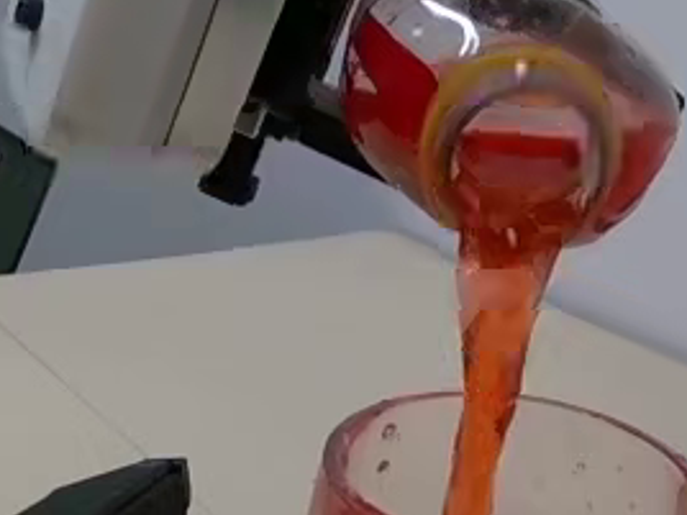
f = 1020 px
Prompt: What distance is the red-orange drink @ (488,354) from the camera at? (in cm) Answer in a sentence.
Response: The camera sees the red-orange drink @ (488,354) at a depth of 16.1cm.

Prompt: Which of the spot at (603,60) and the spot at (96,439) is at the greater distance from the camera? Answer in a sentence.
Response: From the camera's viewpoint, the farther of the spot at (603,60) and the spot at (96,439) is the spot at (96,439).

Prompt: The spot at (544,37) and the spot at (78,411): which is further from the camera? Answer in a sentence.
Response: In this photo, of the spot at (544,37) and the spot at (78,411), the more distant one is the spot at (78,411).

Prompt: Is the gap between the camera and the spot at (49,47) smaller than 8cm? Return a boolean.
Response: false

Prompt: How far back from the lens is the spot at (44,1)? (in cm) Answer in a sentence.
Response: The camera depth at the spot at (44,1) is 15.3cm.

